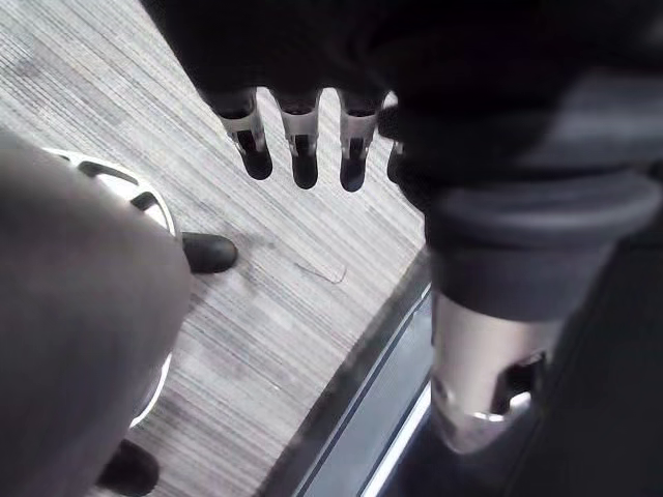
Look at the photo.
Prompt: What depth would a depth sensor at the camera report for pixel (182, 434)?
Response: about 53.7cm

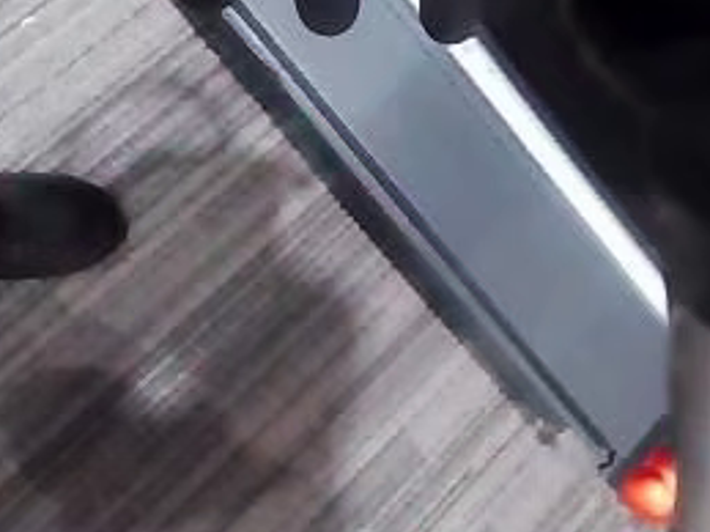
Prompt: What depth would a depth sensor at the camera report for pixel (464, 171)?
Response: about 49.2cm

